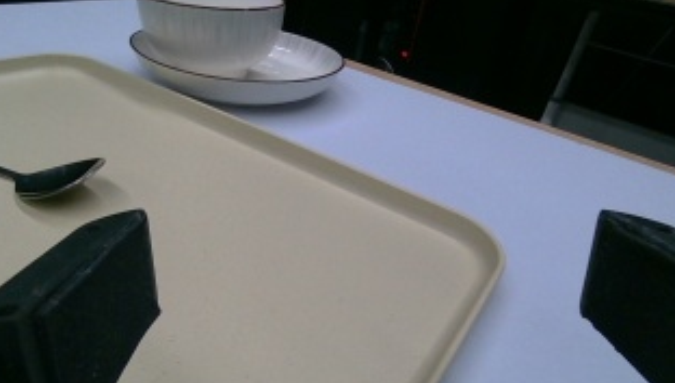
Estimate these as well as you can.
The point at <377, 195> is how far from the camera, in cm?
26.4 cm
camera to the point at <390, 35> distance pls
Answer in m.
1.813 m
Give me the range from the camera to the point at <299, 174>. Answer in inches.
11.1 in
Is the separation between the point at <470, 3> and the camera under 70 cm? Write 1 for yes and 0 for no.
0
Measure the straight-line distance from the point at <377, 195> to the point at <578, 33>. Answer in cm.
146.9 cm
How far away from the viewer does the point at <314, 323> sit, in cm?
18.5 cm
